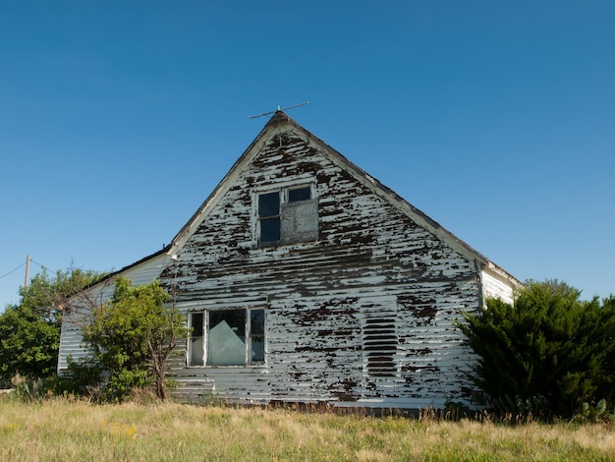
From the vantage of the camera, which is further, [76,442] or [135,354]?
[135,354]

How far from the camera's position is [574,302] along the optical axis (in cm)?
1104

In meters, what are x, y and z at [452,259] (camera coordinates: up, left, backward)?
(-0.67, -3.37, -12.37)

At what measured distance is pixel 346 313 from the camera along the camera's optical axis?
43.3 ft

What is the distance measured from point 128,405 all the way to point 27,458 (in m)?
6.86

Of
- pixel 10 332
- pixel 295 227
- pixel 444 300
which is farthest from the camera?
pixel 10 332

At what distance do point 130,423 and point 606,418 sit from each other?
918cm

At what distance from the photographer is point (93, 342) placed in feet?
47.8

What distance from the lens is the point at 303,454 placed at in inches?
299

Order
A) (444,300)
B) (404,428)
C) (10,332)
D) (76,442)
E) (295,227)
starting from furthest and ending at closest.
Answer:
(10,332) → (295,227) → (444,300) → (404,428) → (76,442)

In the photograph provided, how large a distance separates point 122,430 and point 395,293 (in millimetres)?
6703

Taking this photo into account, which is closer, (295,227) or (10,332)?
(295,227)

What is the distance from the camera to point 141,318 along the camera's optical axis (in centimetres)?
1413

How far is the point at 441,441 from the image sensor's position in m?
8.38

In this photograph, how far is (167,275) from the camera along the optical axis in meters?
16.1

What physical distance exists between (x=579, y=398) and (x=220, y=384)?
876cm

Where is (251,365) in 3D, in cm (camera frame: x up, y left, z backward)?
(-356, 147, -1412)

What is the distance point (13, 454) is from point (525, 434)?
7.58 m

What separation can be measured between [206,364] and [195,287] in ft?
7.27

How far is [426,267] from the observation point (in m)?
12.6

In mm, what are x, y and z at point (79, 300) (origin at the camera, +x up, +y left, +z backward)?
(-2231, 7358, -17125)

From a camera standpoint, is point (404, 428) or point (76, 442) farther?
point (404, 428)

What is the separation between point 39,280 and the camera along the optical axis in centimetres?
2795
